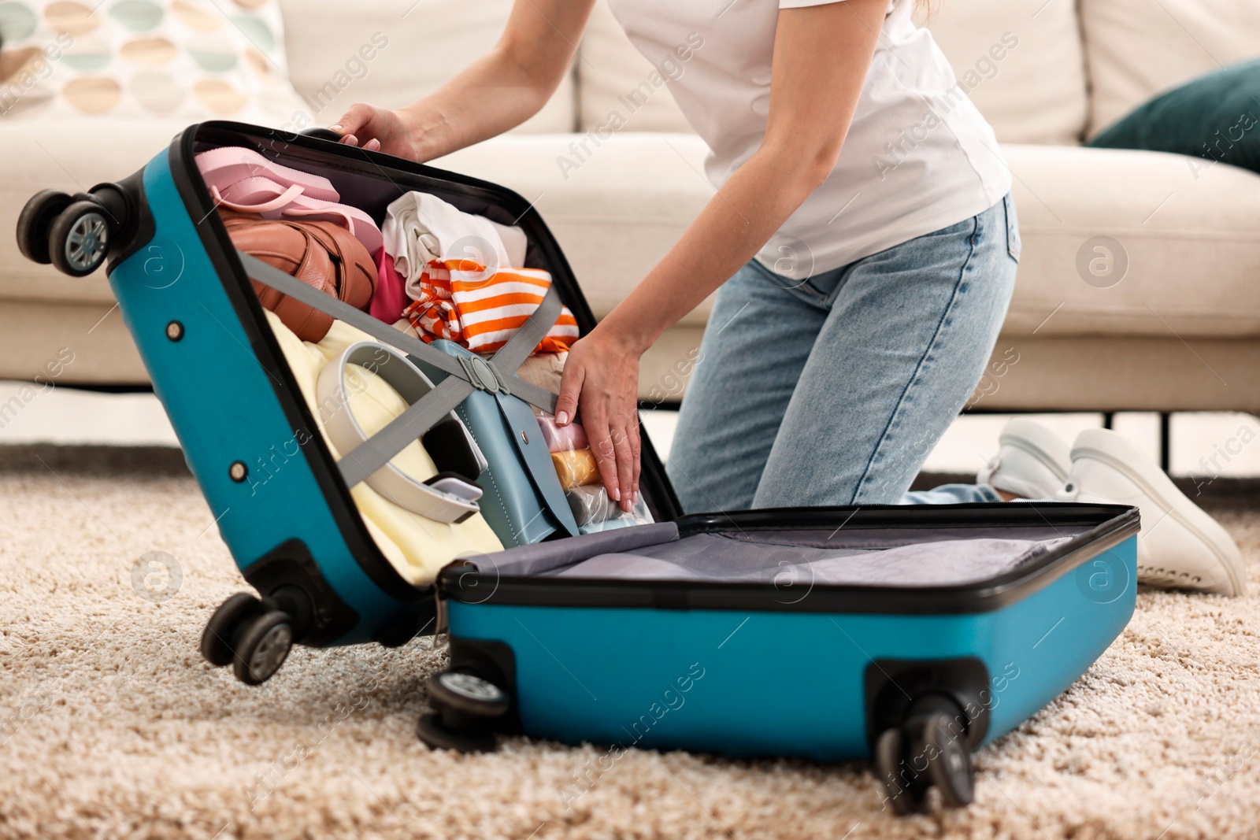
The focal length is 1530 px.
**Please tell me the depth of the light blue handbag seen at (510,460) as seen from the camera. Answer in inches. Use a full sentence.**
The distance from the camera to the light blue handbag seen at (510,460) is 47.2 in.

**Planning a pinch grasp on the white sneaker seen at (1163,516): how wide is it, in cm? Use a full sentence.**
The white sneaker seen at (1163,516) has a width of 9.6 cm.

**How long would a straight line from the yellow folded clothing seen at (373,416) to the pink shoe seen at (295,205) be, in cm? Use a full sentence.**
Taking depth into account, the yellow folded clothing seen at (373,416) and the pink shoe seen at (295,205) are 18.3 cm apart.

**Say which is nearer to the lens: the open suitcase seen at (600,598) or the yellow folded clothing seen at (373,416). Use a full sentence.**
Of the open suitcase seen at (600,598) and the yellow folded clothing seen at (373,416), the lower depth value goes to the open suitcase.

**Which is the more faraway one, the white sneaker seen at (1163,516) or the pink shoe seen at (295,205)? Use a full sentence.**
Given the white sneaker seen at (1163,516) and the pink shoe seen at (295,205), the farther one from the lens is the white sneaker.

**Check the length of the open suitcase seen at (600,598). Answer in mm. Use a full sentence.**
Along its longest axis, the open suitcase seen at (600,598) measures 739 mm.

